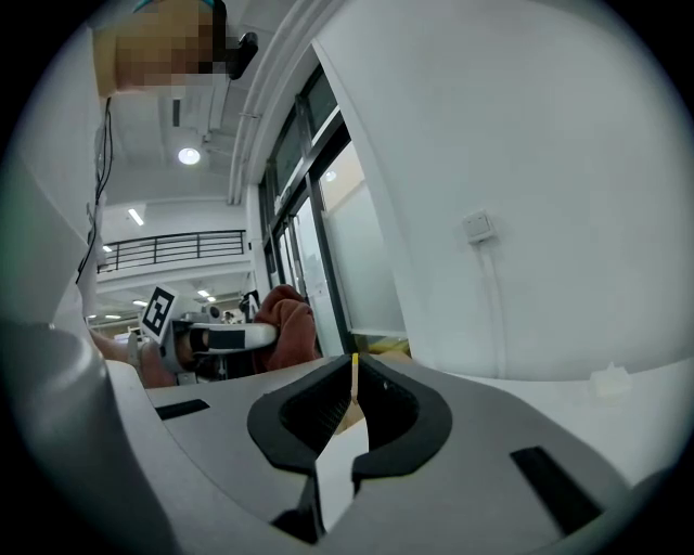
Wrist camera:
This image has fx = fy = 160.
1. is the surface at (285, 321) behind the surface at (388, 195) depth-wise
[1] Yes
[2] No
[2]
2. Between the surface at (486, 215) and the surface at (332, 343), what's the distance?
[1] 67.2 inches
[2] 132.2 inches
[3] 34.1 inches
[1]
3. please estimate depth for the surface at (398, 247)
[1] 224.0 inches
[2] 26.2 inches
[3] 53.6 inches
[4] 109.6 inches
[2]
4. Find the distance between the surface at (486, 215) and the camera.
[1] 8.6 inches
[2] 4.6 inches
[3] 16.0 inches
[3]
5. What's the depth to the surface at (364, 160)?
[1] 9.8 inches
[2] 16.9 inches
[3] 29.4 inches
[3]
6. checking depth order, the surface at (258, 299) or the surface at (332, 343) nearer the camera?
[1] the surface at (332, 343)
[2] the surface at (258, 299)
[1]
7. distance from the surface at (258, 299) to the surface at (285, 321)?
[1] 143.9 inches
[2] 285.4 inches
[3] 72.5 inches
[1]
